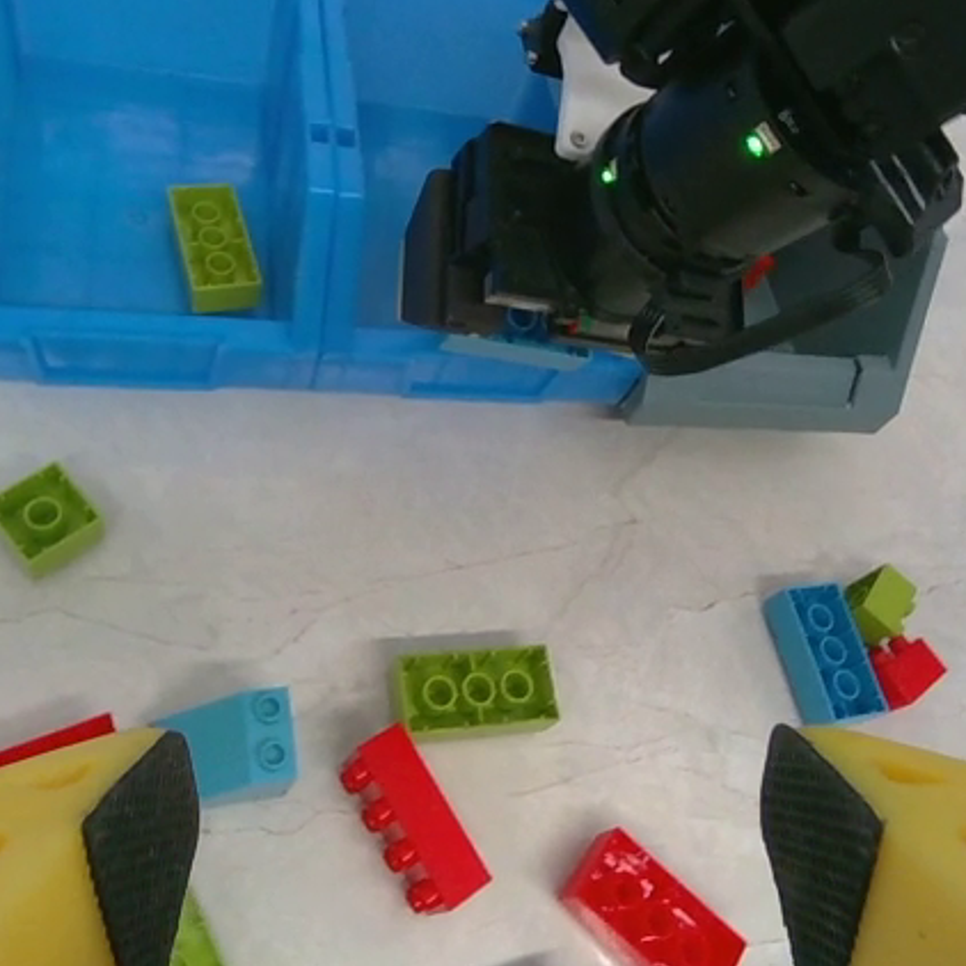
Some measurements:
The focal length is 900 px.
What displacement of the lime three-stud brick at (488, 692), in camera-frame left/right, up/down and forward/back, would make it coincide with the red lego at (426, 845)?
2.2 cm left, then 4.1 cm down, then 4.7 cm back.
I need the lime three-stud brick at (488, 692) at the lime green brick at (218, 252). Do I move it left or right in the picture?
Left.
which way does the lime green brick at (218, 252) move in the image to get to the red lego at (426, 845), up or down?
Down.
